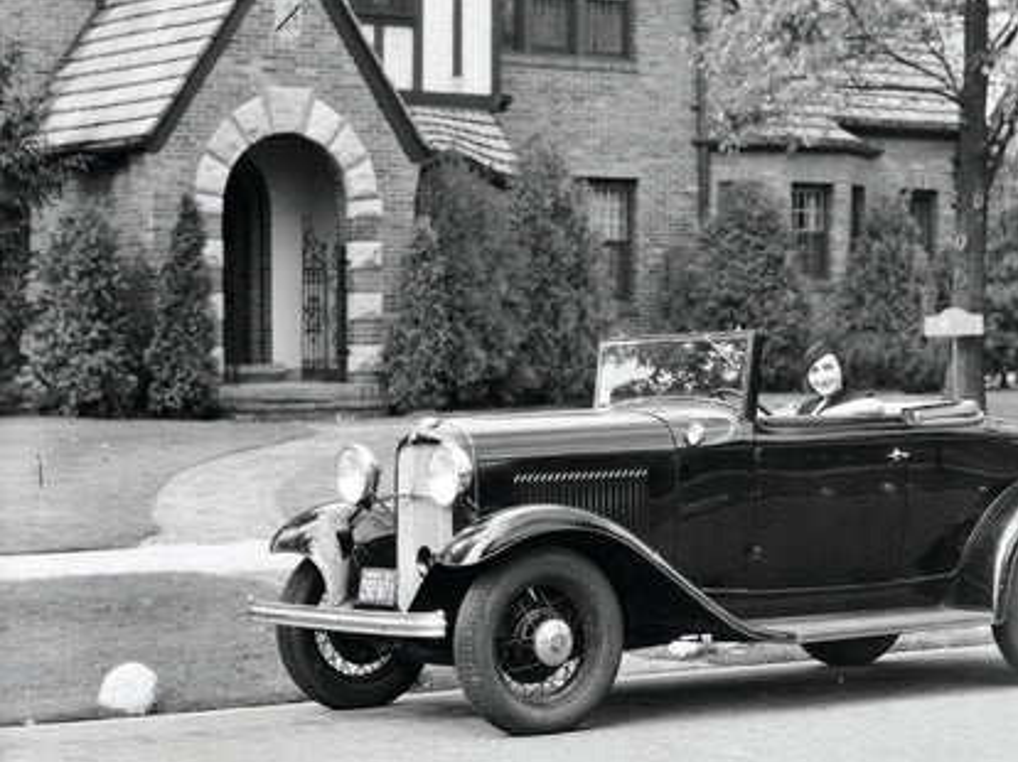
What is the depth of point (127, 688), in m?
10.141
